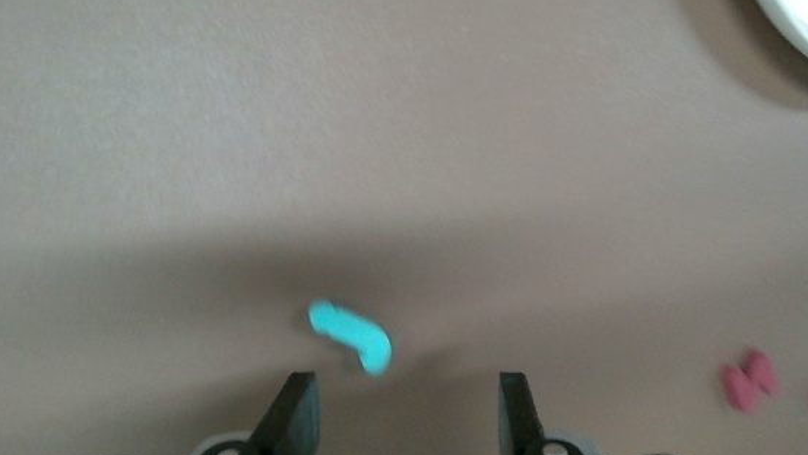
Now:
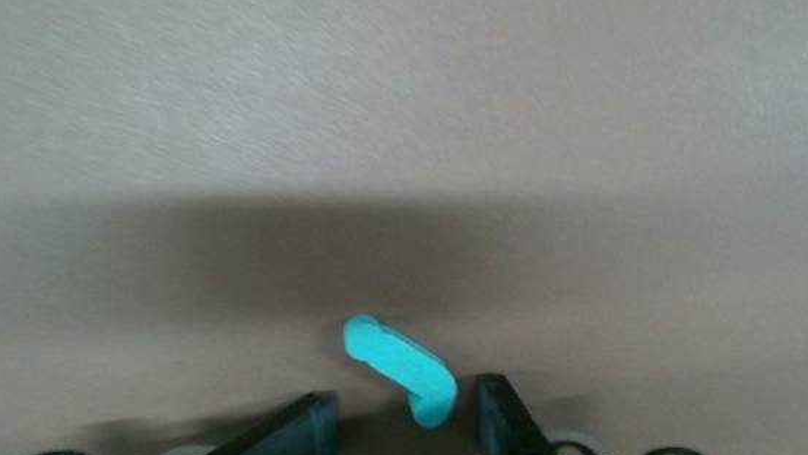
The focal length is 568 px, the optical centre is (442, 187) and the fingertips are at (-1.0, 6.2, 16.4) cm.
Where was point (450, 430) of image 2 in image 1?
[390, 376]
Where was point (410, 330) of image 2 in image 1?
[355, 307]
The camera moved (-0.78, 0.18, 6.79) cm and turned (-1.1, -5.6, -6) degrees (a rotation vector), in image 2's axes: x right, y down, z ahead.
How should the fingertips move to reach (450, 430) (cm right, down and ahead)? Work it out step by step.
In image 1: (390, 376)
Lens distortion: small
Without the rotation = (390, 376) rotated by (1.1, 5.6, 6) degrees = (427, 359)
Shift in y = 359 - 430 = -71 px
Pixels from centre = 359 - 187 = 172 px
Depth = (focal length * move down - pixels from centre * move ahead) / shift = (568 * 0.18 - 172 * 6.79) / (-71) = (102.24 - 1167.88) / (-71) = -1065.64 / (-71) = 15.0 cm
Right of the camera = (x - centre x) * depth / focal length = (450 - 442) * 15.0 / 568 = 0.2 cm
Down from the camera = (y - centre y) * depth / focal length = (430 - 187) * 15.0 / 568 = 6.4 cm
From the fingertips = (right, down, depth) - fingertips = (0.2, 6.4, 15.0) - (-1.0, 6.2, 16.4) = (1.2, 0.2, -1.4) cm
Between the fingers? yes
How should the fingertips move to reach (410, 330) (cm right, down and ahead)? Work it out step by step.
In image 1: (355, 307)
Lens distortion: small
Without the rotation = (355, 307) rotated by (1.1, 5.6, 6) degrees = (400, 288)
Shift in y = 288 - 330 = -42 px
Pixels from centre = 288 - 187 = 101 px
Depth = (focal length * move down - pixels from centre * move ahead) / shift = (568 * 0.18 - 101 * 6.79) / (-42) = (102.24 - 685.79) / (-42) = -583.55 / (-42) = 13.9 cm
Right of the camera = (x - centre x) * depth / focal length = (410 - 442) * 13.9 / 568 = -0.8 cm
Down from the camera = (y - centre y) * depth / focal length = (330 - 187) * 13.9 / 568 = 3.5 cm
From the fingertips = (right, down, depth) - fingertips = (-0.8, 3.5, 13.9) - (-1.0, 6.2, 16.4) = (0.2, -2.7, -2.5) cm
Between the fingers? no
